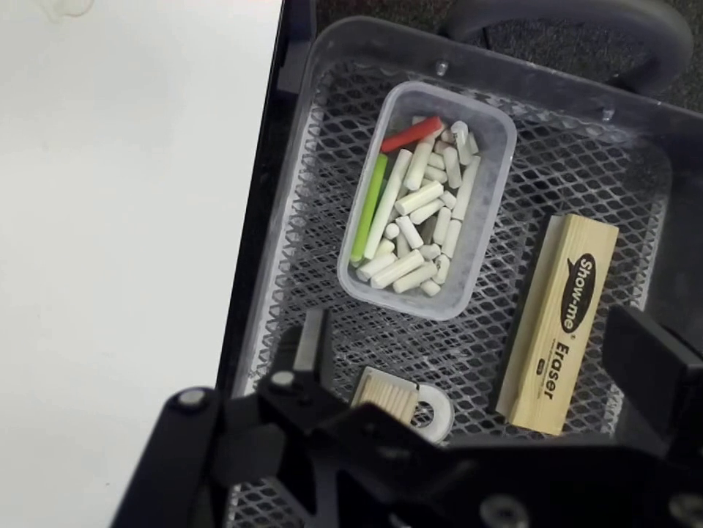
how far away is the dark tray at (700, 235) from the camera in this shot
I need it in meters. Answer: 0.342 m
Find which of the surface at (277, 323) and the surface at (203, 86) lies farther from the camera. Answer: the surface at (277, 323)
Pick the nearer of the surface at (132, 283) and the wooden eraser at (561, 330). Answer: the surface at (132, 283)
How much extra distance from the camera does the surface at (476, 393) have compared with the surface at (217, 229)? I need it in meters. Answer: 0.107 m
How far away does the surface at (695, 236) sit from the point where this was shot? I need it in meters. Answer: 0.347 m
What's the camera depth reading for the surface at (529, 75)? I need it in meters. Answer: 0.313 m
